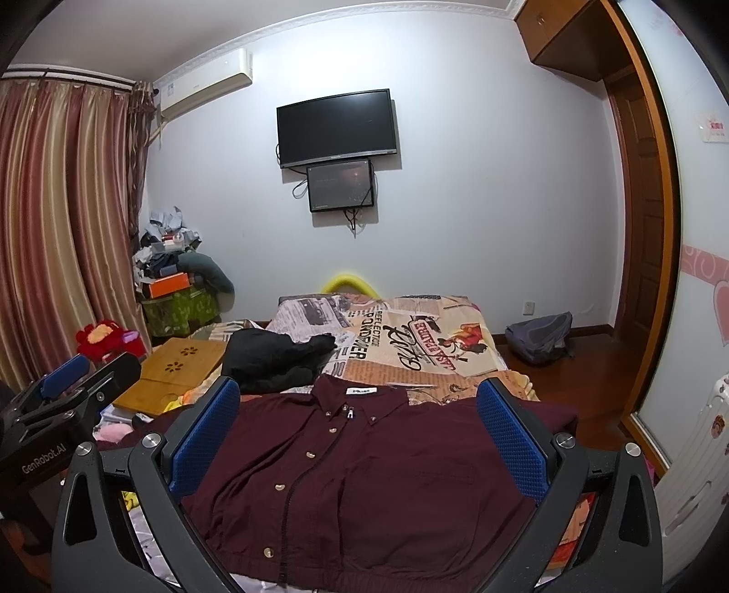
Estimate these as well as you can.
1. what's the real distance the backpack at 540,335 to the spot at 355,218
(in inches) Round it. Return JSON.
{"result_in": 54}
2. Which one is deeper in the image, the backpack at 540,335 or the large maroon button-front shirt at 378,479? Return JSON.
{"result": "backpack"}
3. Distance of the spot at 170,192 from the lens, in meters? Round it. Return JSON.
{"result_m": 1.84}
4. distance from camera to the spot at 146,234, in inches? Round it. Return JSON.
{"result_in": 70}
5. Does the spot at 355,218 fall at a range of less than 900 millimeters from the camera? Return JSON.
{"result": false}
